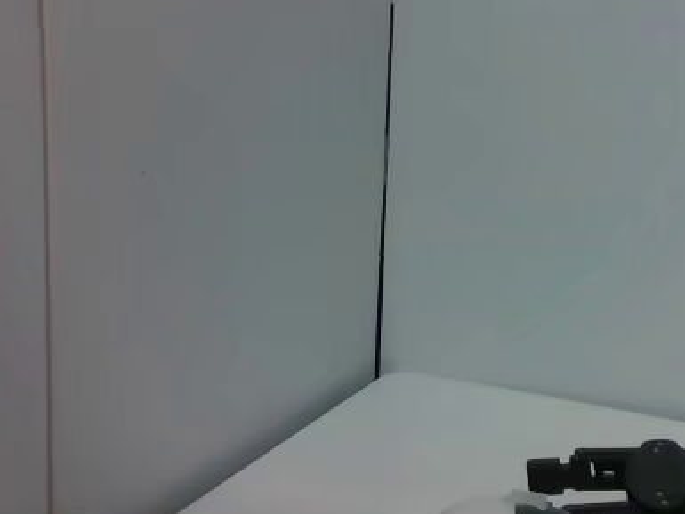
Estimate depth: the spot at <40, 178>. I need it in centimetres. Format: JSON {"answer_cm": 53.5}
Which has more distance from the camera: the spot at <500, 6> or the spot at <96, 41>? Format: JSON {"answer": "spot at <500, 6>"}
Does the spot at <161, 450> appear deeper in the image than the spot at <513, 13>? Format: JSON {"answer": false}
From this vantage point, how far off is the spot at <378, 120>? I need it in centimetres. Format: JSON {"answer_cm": 87.6}
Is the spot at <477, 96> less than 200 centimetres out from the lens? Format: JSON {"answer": true}
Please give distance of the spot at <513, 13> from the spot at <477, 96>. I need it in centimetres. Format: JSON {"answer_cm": 7.1}
